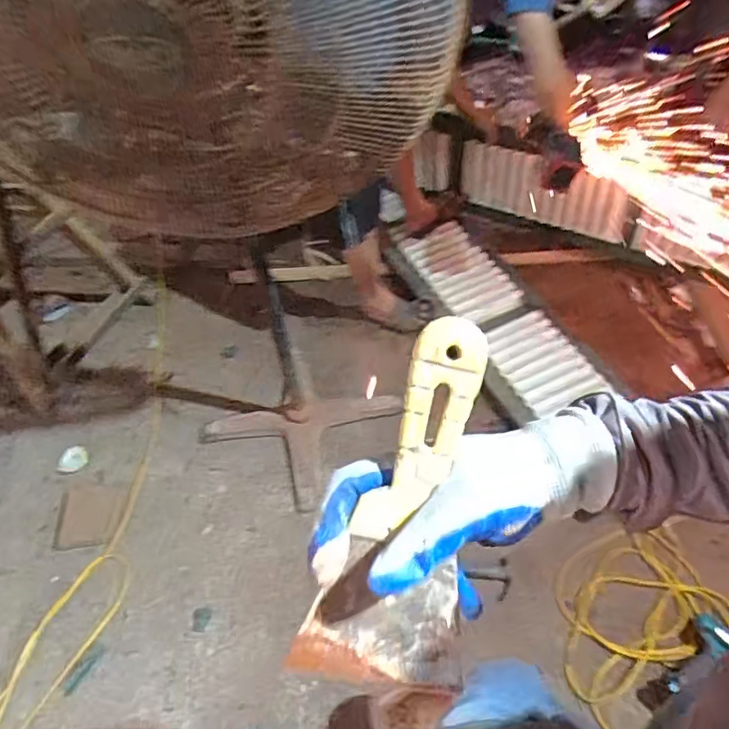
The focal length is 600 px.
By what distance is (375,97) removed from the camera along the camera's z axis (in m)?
0.800

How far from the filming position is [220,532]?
1485 millimetres

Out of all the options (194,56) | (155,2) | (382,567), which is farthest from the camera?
(194,56)

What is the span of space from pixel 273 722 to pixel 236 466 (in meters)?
0.603

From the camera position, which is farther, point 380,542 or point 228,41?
point 228,41

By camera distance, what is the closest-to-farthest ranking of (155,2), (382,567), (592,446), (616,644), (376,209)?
(382,567), (592,446), (155,2), (616,644), (376,209)

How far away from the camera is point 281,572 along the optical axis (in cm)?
141.6

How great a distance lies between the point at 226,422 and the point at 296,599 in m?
0.530

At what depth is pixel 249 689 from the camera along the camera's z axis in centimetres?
127.3

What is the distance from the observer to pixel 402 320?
183.6cm

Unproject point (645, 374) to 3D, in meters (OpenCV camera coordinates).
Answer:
(0.843, 0.029, 1.791)

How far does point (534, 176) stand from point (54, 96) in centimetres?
147.1

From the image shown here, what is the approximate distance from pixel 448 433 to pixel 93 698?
4.376 ft

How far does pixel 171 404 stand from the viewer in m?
1.727

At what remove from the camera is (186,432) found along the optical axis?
1673mm

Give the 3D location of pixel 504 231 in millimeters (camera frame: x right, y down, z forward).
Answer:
(483, -460, 2062)

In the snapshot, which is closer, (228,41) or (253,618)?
(228,41)

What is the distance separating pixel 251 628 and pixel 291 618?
0.091m

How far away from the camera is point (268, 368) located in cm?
176.7

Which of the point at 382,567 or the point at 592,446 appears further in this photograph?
the point at 592,446

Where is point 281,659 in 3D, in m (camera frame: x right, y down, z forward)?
(-0.181, 0.641, 1.303)

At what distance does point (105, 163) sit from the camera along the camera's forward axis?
0.999 metres

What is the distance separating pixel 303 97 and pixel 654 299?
4.612 feet
